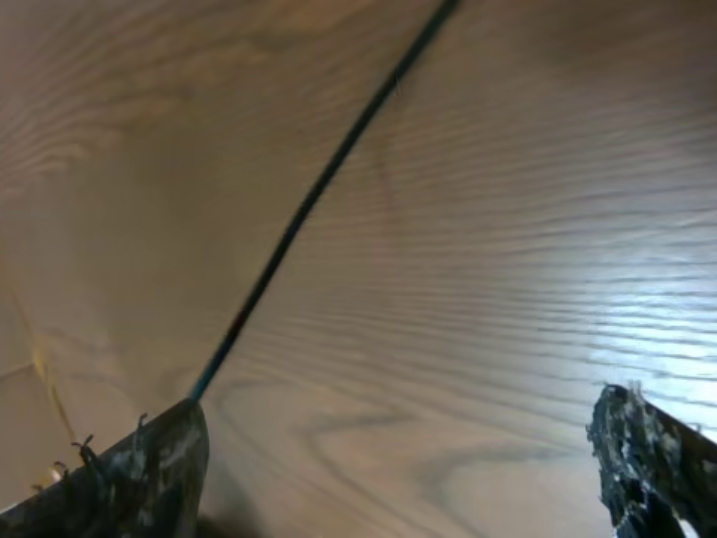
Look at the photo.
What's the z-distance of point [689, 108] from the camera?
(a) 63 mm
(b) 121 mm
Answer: b
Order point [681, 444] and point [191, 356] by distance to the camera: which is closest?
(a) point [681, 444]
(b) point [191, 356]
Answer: a
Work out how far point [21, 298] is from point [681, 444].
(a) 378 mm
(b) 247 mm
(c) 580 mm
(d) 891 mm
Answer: d
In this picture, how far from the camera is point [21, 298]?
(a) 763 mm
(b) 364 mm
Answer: a
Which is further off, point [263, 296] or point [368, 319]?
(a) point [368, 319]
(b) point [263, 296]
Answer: b
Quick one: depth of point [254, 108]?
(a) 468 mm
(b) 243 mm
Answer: b
